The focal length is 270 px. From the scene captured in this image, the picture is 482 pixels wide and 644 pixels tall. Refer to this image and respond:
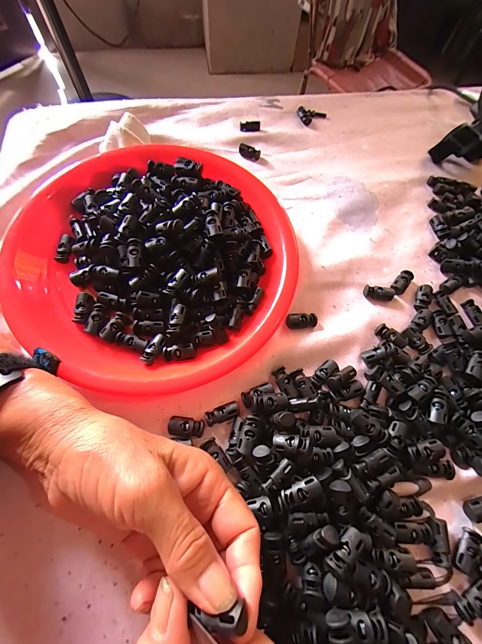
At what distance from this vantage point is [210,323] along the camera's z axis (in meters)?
0.230

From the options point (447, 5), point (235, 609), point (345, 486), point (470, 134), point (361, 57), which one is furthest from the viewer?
point (447, 5)

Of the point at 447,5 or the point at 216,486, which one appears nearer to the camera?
the point at 216,486

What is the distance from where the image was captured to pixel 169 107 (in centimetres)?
37.2

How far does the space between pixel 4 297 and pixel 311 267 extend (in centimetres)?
27.4

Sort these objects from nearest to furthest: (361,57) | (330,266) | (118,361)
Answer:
(118,361), (330,266), (361,57)

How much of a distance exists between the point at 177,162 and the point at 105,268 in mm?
136

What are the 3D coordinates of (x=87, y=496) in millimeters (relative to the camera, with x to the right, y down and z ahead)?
(-77, 87, 136)

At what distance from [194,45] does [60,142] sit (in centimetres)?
150.2

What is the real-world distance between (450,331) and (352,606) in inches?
8.82

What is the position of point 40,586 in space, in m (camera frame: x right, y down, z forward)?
(-0.129, 0.171, 0.177)

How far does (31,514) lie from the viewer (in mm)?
191

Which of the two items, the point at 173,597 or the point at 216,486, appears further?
the point at 216,486

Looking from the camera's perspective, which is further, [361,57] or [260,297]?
[361,57]

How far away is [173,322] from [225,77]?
1558mm

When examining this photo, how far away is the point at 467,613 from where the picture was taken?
0.177 m

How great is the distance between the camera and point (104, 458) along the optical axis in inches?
5.52

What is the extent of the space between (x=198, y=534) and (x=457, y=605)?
188 millimetres

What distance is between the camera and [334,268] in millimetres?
280

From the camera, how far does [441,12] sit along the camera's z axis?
3.876 feet

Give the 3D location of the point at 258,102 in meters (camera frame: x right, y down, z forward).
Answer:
(0.024, -0.302, 0.377)

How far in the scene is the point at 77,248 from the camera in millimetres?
259

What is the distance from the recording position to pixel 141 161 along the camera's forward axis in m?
0.286
